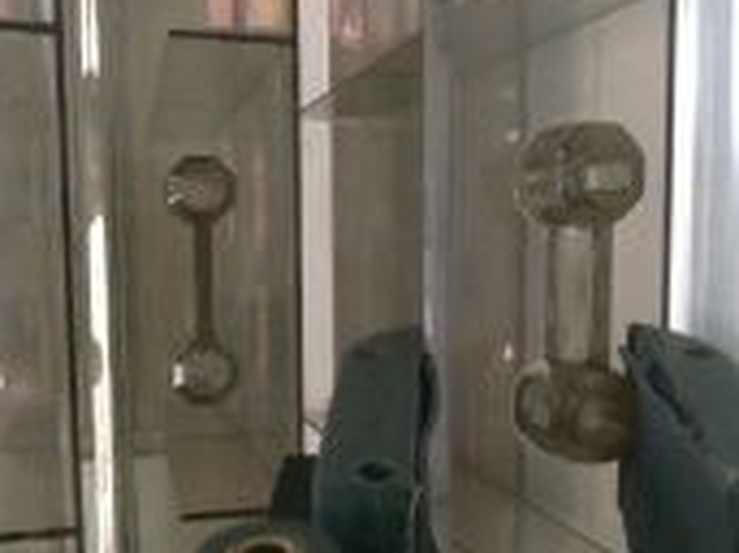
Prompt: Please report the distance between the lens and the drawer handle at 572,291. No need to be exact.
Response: ~9 centimeters.

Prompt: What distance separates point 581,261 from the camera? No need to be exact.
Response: ~9 centimeters.

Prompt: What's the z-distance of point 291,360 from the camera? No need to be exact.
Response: ~14 centimeters.

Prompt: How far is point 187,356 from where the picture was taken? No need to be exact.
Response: ~13 centimeters.

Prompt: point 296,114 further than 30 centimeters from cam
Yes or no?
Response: No.

